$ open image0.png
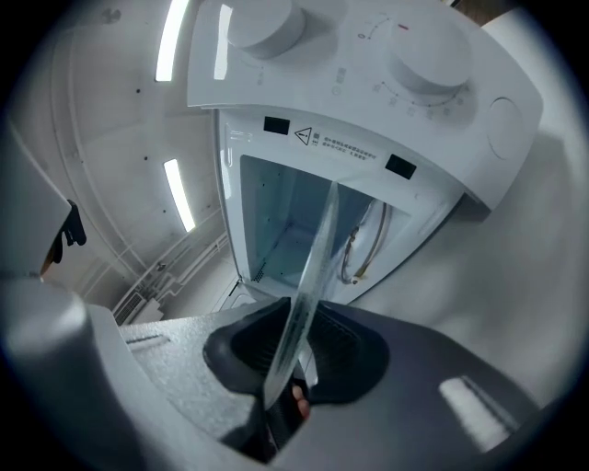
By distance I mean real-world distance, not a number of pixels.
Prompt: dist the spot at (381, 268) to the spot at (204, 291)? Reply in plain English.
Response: Close to 10.8 feet.

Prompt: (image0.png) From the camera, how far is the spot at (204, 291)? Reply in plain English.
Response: The camera is 8.0 feet from the spot at (204, 291).

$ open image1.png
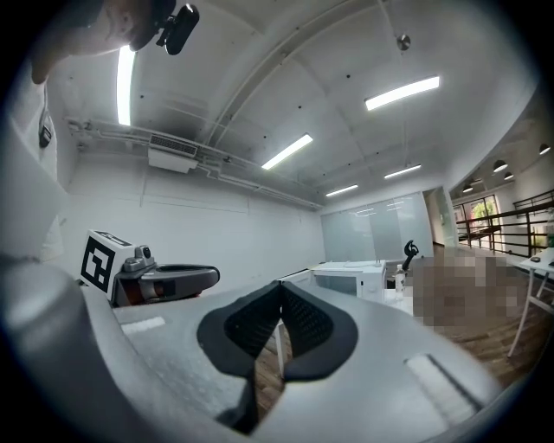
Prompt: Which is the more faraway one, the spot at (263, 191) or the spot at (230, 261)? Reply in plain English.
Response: The spot at (263, 191) is more distant.

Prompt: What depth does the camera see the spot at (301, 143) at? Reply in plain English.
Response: Its depth is about 6.3 feet.

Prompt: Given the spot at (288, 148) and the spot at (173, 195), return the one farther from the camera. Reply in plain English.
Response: The spot at (173, 195) lies farther out.

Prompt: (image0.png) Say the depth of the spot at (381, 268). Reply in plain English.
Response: It's roughly 0.5 feet from the lens.

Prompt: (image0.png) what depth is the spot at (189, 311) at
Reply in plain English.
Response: Its depth is about 6.8 feet.

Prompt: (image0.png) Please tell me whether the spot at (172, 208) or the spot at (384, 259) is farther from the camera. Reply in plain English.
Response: The spot at (172, 208) is further.

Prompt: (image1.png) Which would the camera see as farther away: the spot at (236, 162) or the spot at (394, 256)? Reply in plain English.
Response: The spot at (394, 256) is further.

